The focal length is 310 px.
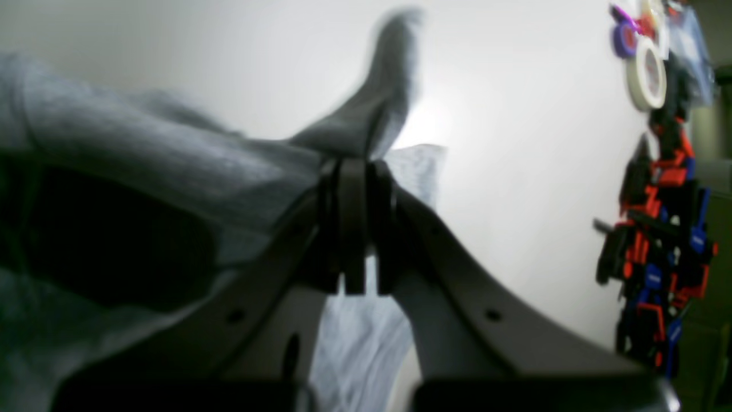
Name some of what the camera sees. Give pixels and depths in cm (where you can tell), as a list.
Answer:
- T-shirt [143, 155]
- white tape roll [646, 74]: 55.8 cm

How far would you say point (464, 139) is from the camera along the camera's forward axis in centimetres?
31.4

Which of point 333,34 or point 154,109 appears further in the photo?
point 333,34

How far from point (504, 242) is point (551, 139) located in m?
0.164

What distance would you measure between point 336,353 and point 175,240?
143 millimetres

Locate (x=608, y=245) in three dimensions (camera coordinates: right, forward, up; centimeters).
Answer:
(35.9, 46.4, -5.8)

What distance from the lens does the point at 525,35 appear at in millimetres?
378

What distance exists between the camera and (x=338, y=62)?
0.238m

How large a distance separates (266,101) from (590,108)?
1.590 ft

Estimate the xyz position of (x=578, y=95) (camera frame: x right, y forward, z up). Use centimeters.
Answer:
(30.4, 44.9, 15.9)

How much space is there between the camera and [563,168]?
419 mm

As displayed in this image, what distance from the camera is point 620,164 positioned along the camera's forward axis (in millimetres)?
517

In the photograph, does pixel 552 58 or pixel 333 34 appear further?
pixel 552 58

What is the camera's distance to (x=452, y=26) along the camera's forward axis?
1.010 feet

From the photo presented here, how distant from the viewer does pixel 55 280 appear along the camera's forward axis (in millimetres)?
142

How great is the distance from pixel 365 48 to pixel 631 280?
53.4 cm

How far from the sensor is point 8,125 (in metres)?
0.133

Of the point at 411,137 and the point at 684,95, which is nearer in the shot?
the point at 411,137
